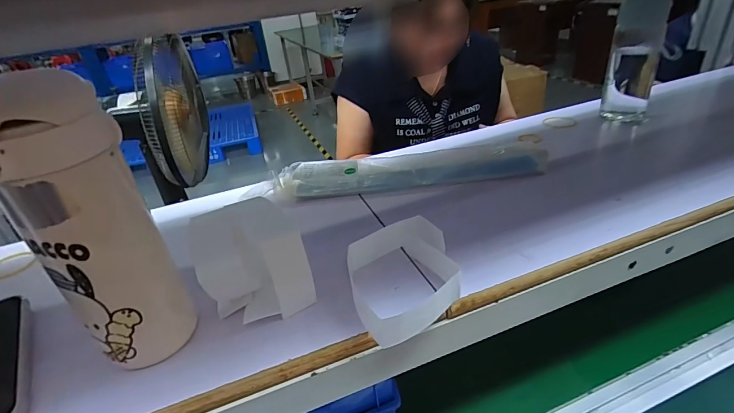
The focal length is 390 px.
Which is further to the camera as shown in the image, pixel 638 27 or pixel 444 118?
pixel 444 118

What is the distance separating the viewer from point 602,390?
46.0 cm

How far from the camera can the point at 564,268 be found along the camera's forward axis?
1.062 feet

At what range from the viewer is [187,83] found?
996 millimetres

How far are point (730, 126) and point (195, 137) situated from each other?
3.772 feet

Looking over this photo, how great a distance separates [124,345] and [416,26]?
2.288ft

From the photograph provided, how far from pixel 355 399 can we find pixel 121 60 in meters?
0.991

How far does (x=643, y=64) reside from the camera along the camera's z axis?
1.721 feet

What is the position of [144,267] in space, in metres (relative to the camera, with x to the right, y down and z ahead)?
(-0.145, 0.040, 0.252)

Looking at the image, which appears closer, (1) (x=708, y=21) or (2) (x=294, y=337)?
(2) (x=294, y=337)

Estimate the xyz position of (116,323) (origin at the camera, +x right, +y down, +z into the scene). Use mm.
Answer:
(-160, 74, 246)

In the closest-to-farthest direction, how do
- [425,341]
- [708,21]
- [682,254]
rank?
1. [425,341]
2. [682,254]
3. [708,21]

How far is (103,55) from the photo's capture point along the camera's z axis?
92.2 cm

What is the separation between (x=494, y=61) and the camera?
3.186ft

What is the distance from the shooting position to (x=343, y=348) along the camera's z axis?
27.7cm

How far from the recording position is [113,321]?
9.67 inches

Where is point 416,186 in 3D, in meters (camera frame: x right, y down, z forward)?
(0.059, -0.024, 0.457)

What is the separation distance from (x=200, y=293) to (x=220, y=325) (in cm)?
3.2

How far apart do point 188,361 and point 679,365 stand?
0.566 meters

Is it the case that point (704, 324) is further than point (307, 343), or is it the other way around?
point (704, 324)

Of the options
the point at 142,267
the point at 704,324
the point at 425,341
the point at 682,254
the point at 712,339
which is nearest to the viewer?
the point at 142,267

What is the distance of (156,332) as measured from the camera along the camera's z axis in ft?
0.871

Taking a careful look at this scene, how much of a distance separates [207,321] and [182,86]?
0.854 metres
